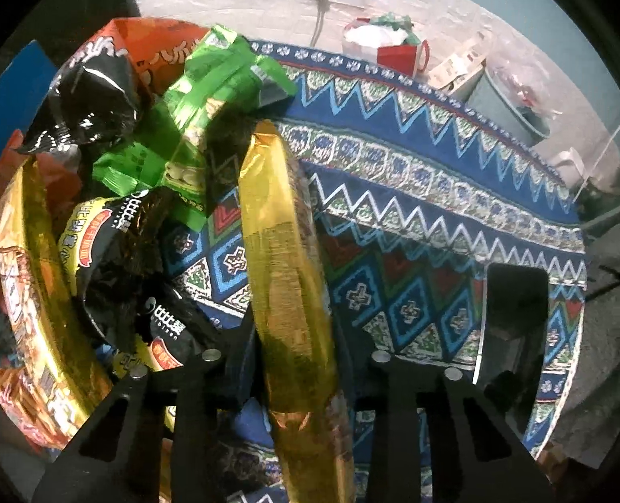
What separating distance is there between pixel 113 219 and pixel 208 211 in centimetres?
6.0

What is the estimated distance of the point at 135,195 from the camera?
0.104m

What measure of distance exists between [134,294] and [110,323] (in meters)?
0.021

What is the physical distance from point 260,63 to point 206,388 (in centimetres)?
17.4

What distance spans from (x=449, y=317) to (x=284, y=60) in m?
0.218

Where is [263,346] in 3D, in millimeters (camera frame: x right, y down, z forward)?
(-18, 38, 92)

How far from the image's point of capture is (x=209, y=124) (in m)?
0.103

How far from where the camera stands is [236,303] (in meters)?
0.133

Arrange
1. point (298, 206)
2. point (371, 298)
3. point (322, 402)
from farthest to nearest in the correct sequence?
point (371, 298) → point (298, 206) → point (322, 402)

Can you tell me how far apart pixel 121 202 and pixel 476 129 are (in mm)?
247

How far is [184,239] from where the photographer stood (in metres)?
0.138

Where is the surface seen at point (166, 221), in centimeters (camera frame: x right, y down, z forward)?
(-9.2, -1.9, 13.8)

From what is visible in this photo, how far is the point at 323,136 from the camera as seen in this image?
151 mm

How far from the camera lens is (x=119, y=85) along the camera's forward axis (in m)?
0.062

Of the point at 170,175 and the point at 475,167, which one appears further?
the point at 475,167

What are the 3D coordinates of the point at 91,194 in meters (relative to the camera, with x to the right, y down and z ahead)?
(-0.133, -0.035, 0.104)

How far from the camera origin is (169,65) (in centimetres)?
10.1

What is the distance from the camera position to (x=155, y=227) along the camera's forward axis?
0.378ft

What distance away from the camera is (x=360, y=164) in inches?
5.90

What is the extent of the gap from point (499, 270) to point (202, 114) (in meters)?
0.206

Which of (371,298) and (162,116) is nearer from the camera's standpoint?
(162,116)

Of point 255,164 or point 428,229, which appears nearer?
point 255,164

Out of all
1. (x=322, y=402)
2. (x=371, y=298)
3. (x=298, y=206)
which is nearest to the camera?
(x=322, y=402)
